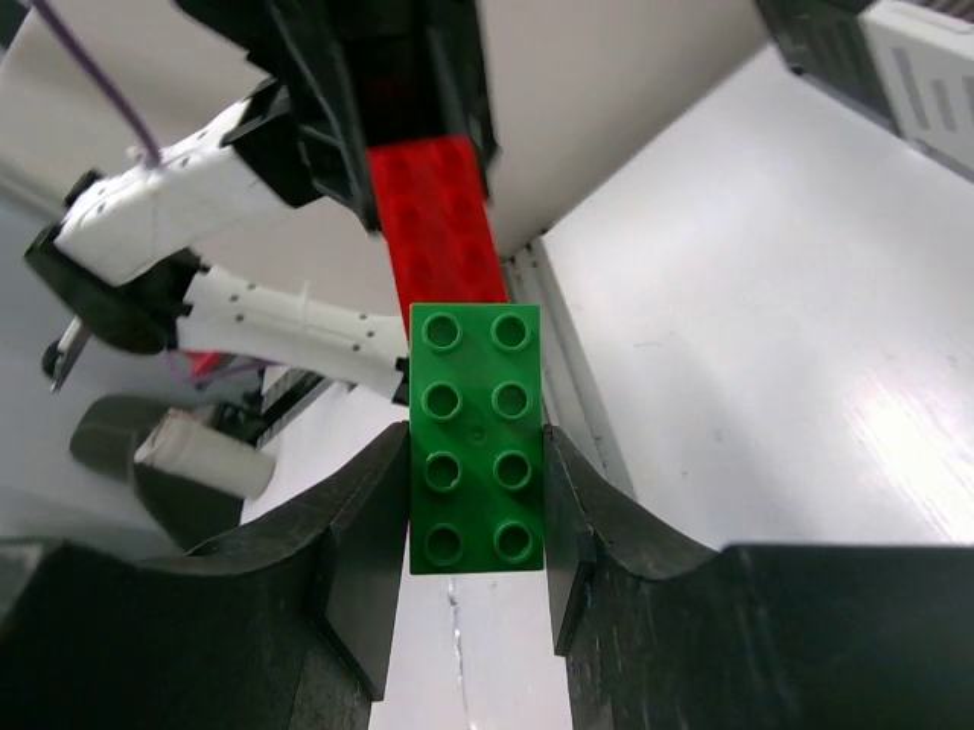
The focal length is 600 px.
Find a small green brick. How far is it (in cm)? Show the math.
Location: (475, 353)
Endpoints: (476, 304), (476, 571)
Apparent size = 571 − 304 = 267 px
Actual size ≈ 6.1 cm
Distance from the camera = focal length × actual size / apparent size = 600 × 6.1 / 267 = 13.7 cm
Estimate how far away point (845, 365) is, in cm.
42.8
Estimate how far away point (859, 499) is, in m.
0.380
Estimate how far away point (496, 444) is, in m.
0.137
